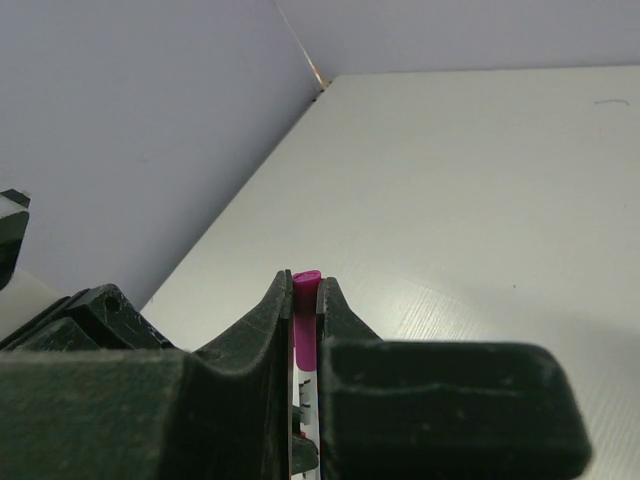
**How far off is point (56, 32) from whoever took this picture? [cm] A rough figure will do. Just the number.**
51

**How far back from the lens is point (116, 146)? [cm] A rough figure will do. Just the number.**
60

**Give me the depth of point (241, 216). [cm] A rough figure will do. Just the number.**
66

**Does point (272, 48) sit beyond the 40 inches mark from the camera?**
no

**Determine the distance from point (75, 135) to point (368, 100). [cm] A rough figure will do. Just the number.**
47

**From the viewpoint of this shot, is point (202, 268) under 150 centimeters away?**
yes

